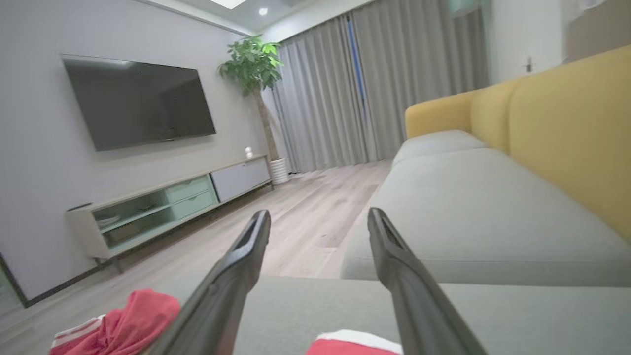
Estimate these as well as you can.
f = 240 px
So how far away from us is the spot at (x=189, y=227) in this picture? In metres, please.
2.44

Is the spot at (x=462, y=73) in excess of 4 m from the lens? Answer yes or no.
No

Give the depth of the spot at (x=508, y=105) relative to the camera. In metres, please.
1.23

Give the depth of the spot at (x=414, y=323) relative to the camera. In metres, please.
0.06

